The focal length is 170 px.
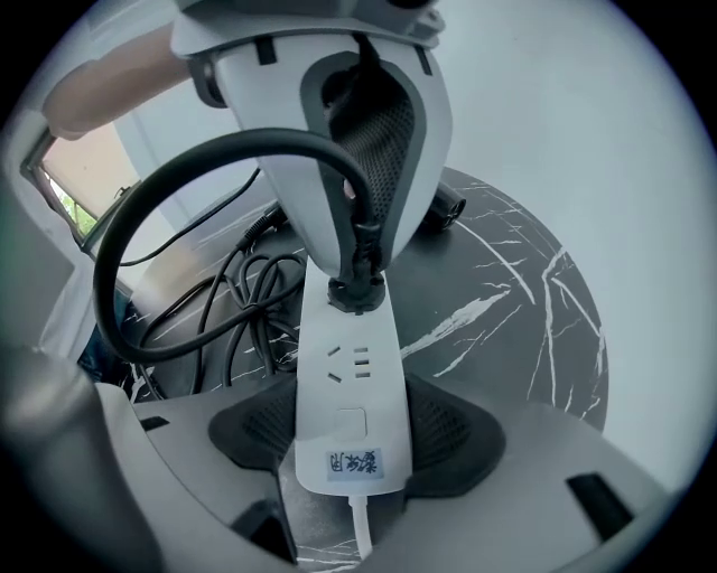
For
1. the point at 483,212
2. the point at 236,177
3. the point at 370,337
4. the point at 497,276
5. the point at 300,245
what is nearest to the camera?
the point at 370,337

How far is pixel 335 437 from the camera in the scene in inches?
2.71

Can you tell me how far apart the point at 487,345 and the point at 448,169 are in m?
0.465

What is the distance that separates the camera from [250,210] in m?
0.280

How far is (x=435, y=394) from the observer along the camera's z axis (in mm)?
62

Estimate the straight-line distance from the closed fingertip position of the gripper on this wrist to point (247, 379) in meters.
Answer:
0.087

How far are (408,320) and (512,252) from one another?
190 millimetres

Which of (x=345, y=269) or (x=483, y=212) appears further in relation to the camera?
(x=483, y=212)

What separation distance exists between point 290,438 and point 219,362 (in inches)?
4.19

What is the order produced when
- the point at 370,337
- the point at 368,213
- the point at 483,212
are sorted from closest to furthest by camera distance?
the point at 368,213 → the point at 370,337 → the point at 483,212

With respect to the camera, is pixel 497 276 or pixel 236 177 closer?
pixel 497 276

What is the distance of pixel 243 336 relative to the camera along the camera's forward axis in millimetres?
136

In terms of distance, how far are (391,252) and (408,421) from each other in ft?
0.286

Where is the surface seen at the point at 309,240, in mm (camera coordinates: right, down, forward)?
(-20, -20, 68)

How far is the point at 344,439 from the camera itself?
0.223 ft

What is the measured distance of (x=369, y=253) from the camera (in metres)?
0.084

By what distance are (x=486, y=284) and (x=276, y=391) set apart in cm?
20.2

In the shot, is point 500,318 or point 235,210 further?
point 235,210

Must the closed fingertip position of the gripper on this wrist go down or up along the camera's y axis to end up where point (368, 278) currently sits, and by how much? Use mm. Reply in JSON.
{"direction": "up", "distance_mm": 59}

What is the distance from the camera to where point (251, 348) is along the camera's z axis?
5.10 inches

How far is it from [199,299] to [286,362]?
5.91 inches

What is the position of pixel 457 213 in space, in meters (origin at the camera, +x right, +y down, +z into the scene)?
(0.129, -0.097, 0.188)

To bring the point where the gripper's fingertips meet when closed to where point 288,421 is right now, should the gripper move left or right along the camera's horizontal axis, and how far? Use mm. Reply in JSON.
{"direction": "left", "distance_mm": 27}

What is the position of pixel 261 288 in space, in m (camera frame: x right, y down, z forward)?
(-0.094, -0.001, 0.154)

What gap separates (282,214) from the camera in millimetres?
218

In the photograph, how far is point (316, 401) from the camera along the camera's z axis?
80mm

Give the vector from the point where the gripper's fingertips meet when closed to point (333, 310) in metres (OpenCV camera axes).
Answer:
(-0.009, -0.038, 0.006)
